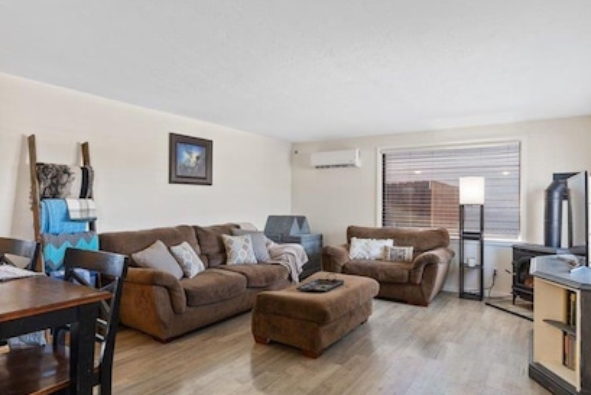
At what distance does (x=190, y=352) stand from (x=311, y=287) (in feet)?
3.86

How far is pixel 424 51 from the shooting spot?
296 centimetres

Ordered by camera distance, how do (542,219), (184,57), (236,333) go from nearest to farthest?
(184,57) → (236,333) → (542,219)

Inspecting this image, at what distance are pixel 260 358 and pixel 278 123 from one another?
3.24m

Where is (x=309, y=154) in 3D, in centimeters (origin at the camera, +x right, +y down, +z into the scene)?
(21, -72, 688)

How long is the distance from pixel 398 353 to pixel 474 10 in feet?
8.06

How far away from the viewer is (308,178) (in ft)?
22.6

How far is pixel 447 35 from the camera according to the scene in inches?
106

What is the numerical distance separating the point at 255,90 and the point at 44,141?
1999 mm

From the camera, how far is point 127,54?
2844 millimetres

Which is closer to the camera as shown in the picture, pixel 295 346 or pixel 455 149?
pixel 295 346

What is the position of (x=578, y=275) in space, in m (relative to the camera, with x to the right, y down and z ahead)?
(1.83, 0.52, 2.81)

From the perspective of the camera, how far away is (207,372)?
2747 mm

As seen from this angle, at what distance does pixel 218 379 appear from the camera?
264 cm

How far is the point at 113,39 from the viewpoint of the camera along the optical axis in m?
2.60

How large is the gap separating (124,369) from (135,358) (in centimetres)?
22

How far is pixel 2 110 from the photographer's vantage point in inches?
125

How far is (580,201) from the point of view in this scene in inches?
124

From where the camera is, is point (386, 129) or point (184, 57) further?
point (386, 129)

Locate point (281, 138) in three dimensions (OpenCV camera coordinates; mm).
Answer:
(-271, -954, 6592)

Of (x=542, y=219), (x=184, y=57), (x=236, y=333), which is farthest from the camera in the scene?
(x=542, y=219)

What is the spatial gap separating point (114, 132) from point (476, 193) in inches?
169
